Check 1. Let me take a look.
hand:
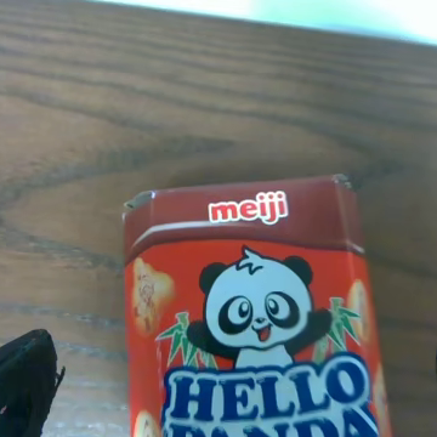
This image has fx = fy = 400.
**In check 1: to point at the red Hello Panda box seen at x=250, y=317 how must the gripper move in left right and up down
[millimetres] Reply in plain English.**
Move 3 mm right and 1 mm up.

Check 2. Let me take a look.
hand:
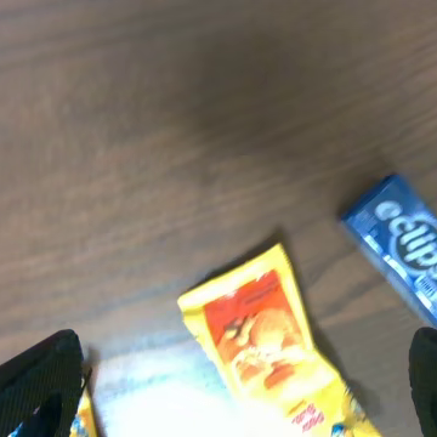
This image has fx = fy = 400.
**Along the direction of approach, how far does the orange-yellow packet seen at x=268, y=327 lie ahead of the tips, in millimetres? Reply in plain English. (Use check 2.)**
About 87 mm.

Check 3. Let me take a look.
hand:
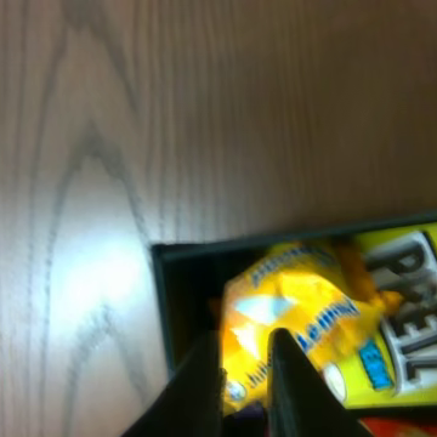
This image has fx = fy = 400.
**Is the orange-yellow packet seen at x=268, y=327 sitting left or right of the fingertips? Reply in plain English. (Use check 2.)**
From what I can see, right.

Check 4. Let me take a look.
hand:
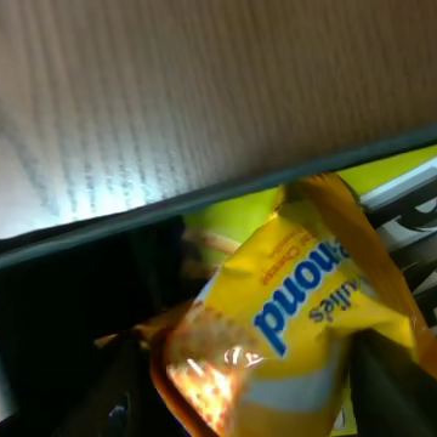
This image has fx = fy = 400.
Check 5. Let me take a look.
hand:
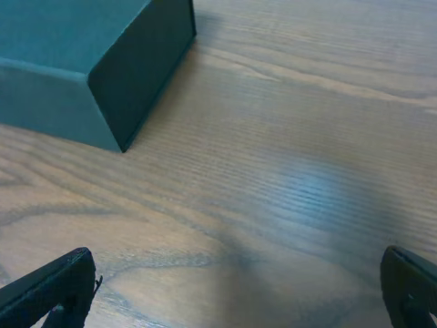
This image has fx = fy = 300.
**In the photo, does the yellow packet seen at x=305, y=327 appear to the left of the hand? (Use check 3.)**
Nope.

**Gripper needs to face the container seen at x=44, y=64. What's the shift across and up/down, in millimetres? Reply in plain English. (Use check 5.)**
Go 123 mm left and 50 mm up.

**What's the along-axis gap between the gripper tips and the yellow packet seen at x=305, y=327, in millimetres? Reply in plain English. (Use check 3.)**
36 mm forward.

